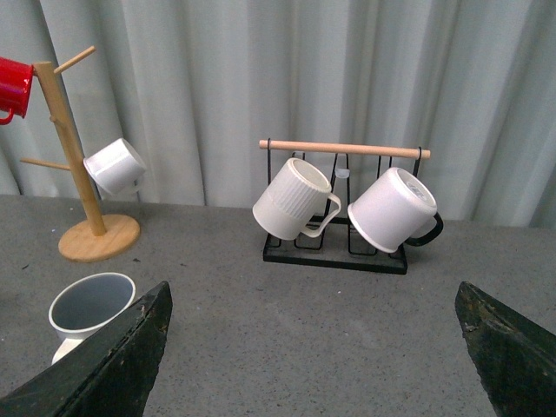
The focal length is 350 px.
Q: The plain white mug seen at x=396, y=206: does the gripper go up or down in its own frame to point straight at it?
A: down
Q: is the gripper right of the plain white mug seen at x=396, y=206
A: nope
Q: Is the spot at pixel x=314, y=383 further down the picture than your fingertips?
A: yep
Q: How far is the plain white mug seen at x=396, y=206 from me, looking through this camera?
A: 44.7 centimeters
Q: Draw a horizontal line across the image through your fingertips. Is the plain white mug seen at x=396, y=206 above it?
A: yep
